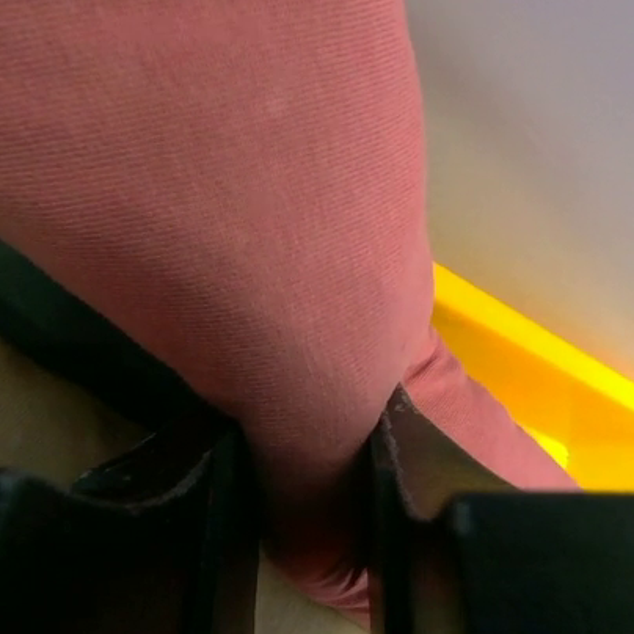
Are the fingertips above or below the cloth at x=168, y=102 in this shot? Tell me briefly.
In the shot, the fingertips are below the cloth at x=168, y=102.
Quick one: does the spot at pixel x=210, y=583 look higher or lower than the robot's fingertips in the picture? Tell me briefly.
The spot at pixel x=210, y=583 is lower in the picture.
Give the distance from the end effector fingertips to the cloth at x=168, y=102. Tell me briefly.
Close to 87 millimeters.
